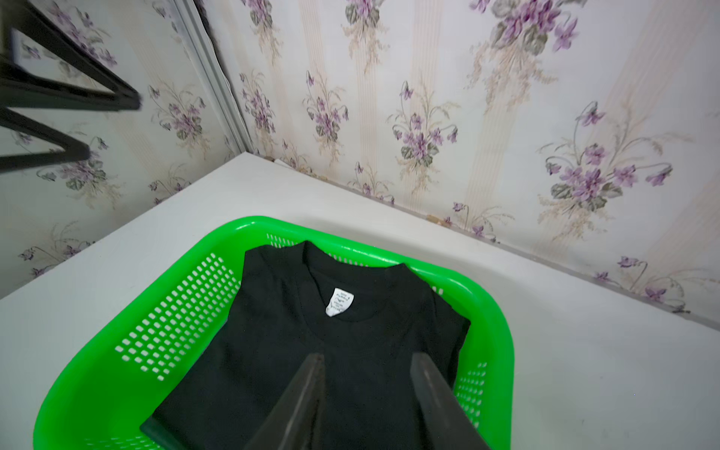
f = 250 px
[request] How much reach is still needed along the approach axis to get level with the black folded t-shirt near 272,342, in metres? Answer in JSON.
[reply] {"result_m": 0.135}
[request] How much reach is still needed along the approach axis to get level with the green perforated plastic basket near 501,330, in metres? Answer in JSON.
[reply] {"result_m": 0.100}
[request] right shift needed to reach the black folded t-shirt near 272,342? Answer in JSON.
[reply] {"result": false}
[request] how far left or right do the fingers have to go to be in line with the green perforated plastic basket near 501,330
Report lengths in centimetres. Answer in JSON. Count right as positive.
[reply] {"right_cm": 12.2}
